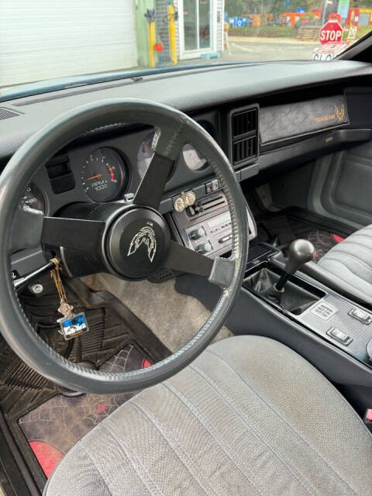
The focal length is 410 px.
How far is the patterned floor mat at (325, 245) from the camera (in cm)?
248.2
